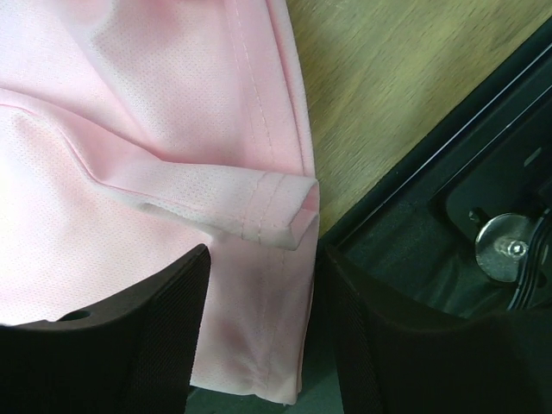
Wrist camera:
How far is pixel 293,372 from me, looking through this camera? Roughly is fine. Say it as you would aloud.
One hundred forty-seven millimetres
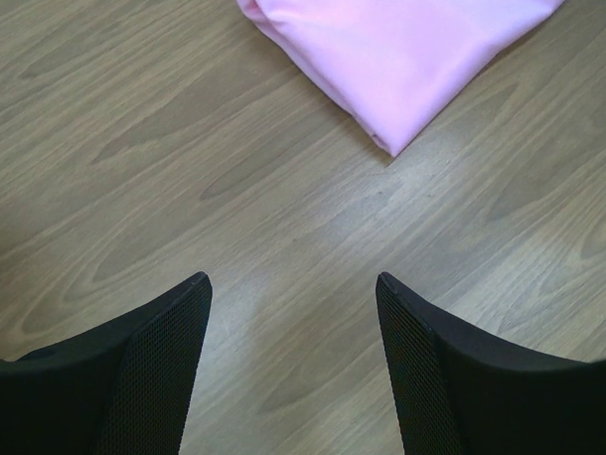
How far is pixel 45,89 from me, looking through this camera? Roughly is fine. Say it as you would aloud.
Three hundred six millimetres
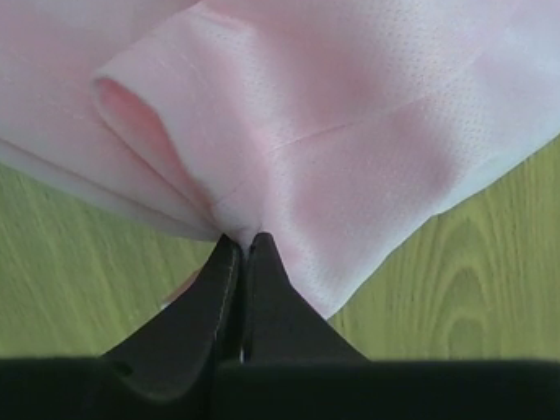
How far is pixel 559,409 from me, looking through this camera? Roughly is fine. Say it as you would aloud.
Thirty-three millimetres
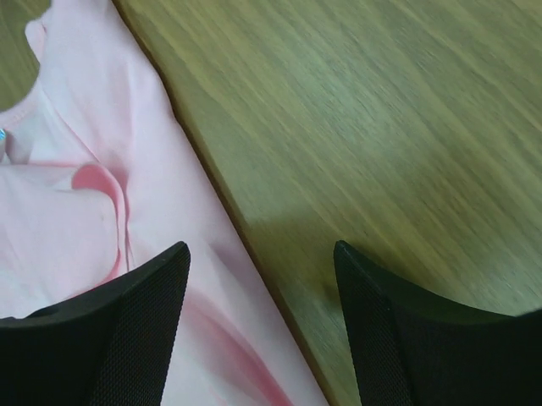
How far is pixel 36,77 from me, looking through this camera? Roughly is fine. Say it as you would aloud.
Two hundred twenty-seven millimetres
